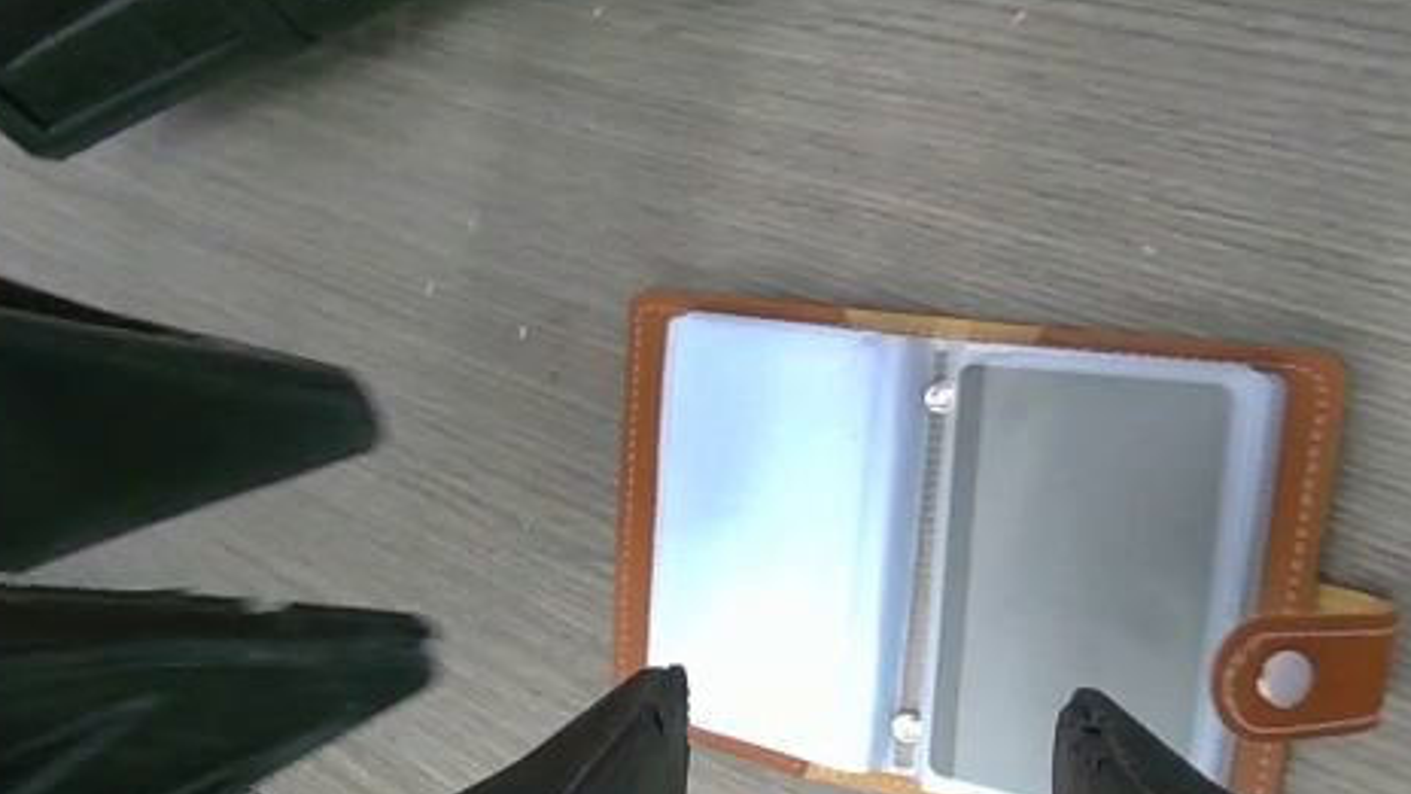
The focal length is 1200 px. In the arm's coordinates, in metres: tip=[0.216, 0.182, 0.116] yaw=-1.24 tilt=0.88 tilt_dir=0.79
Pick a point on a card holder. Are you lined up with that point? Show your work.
Card holder: at (904, 527)
Spot straight below the gripper: (1097, 613)
Error right in the image ≈ -0.040 m
Error up in the image ≈ 0.015 m
Image right, in the arm's axes = (cos(yaw), sin(yaw)) = (cos(-1.24), sin(-1.24)) = (0.325, -0.946)
Image up, in the arm's axes = (-sin(yaw), cos(yaw)) = (0.946, 0.325)
Move = error right × image right + error up × image up = -0.040 × (0.325, -0.946) + 0.015 × (0.946, 0.325) = (0.001, 0.043) m
New position = tip + move = (0.216, 0.182) + (0.001, 0.043) = (0.217, 0.225) m
Length of the move = √(0.001² + 0.043²) = 0.043 m
Lined up (within 0.02 m)? 0.043 ≥ 0.02, so no
